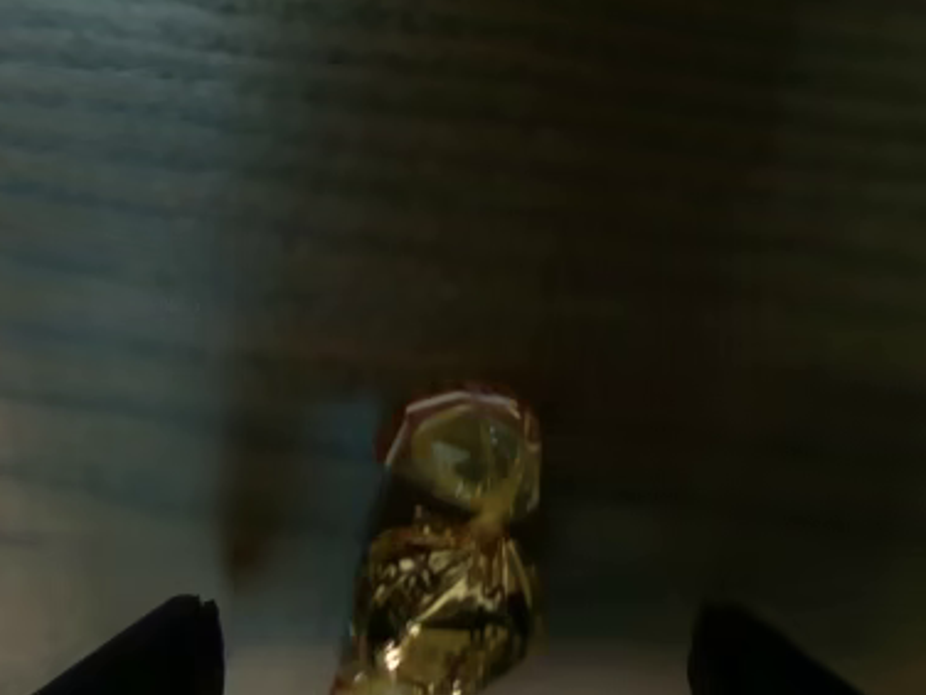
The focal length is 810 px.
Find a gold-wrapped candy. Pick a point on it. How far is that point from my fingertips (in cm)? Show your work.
Where the fingertips would meet: pixel (468, 606), depth ≈ 9.9 cm
Gold-wrapped candy: pixel (446, 622), depth ≈ 9.2 cm
Ahead = object depth − fingertip depth = 9.2 − 9.9 = -0.7 cm
Right of the fingertips ≈ -0.2 cm
Down from the fingertips ≈ 0.0 cm
Distance = √(ahead² + right² + down²) = √((-0.7)² + (-0.2)² + 0.0²) = 0.7 cm
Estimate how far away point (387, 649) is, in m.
0.093
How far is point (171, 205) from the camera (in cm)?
8.2
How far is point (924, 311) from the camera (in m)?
0.088
